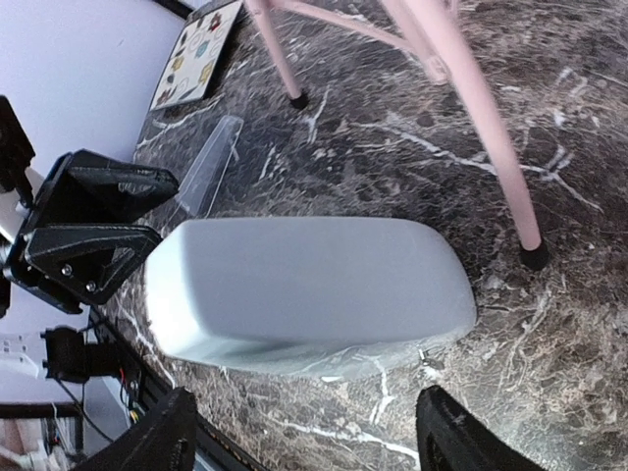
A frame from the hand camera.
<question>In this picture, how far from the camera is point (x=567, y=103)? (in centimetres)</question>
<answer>19.1 centimetres</answer>
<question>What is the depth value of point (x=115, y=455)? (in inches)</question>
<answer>2.2 inches</answer>
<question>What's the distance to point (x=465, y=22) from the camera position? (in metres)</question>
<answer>0.251 metres</answer>
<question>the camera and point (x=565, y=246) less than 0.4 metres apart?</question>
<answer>yes</answer>
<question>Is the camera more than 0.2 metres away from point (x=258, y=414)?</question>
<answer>yes</answer>
